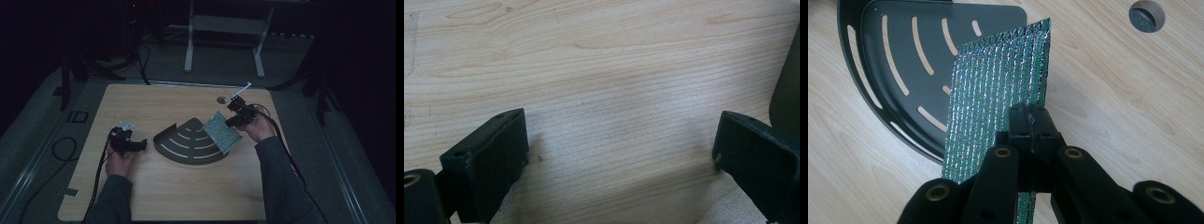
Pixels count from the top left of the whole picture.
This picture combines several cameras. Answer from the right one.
> camera to the tray at pixel (901, 60) distance pls
About 26.1 cm.
> distance camera the surface at (1160, 37)
About 27.0 cm.
> What distance separates the surface at (873, 212) from the tray at pixel (901, 60)?
About 18.7 cm.
> Depth estimate for the surface at (1062, 14), please.
About 27.3 cm.
> Along the viewing direction, how far away is the surface at (1141, 62)?
About 26.5 cm.
> What distance is there between the surface at (1141, 62) and the surface at (844, 80)?
About 38.6 cm.
> For this image, determine the depth of the surface at (1125, 184).
About 24.3 cm.
